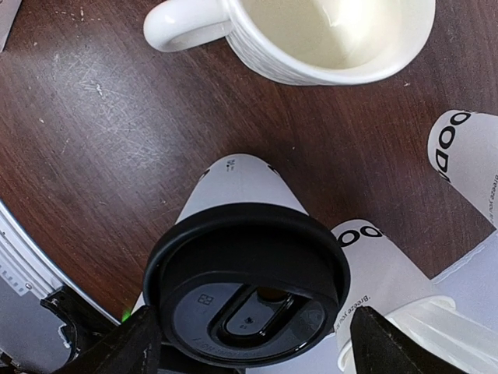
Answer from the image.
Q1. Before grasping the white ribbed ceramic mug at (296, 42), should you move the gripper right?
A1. yes

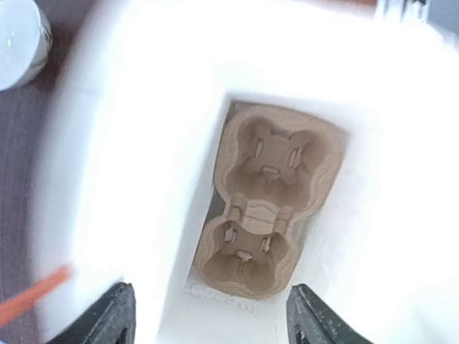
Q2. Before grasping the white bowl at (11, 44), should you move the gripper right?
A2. no

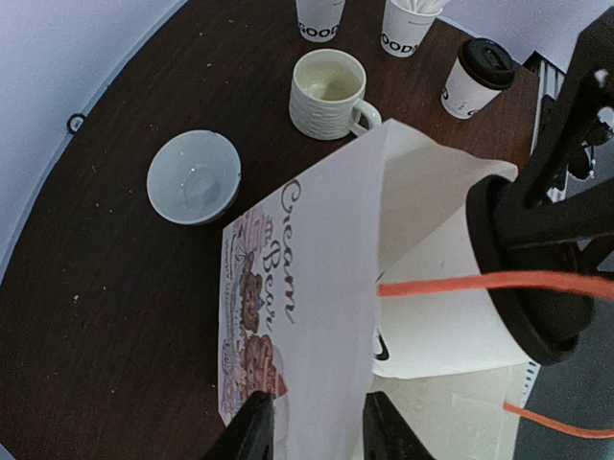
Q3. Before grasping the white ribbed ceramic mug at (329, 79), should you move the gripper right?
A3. yes

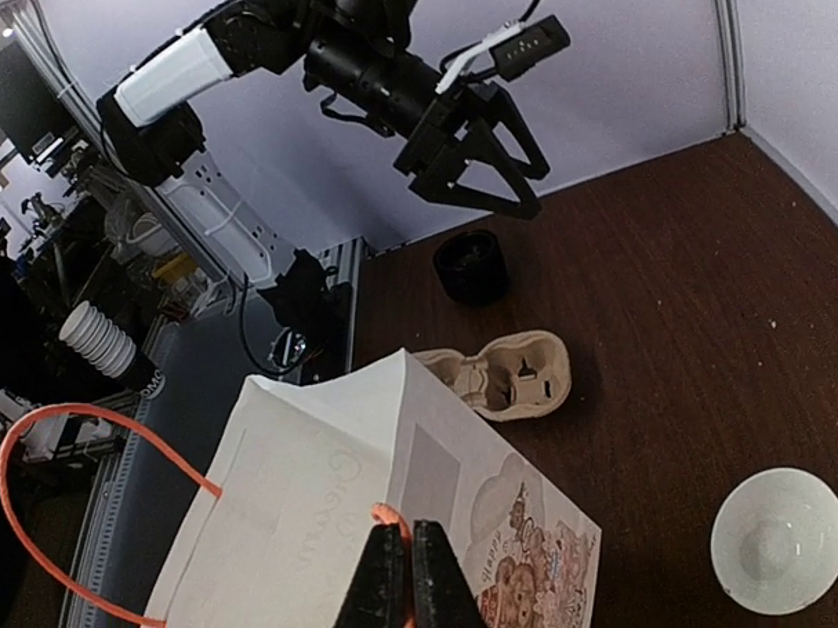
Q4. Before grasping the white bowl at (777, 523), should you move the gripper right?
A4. yes

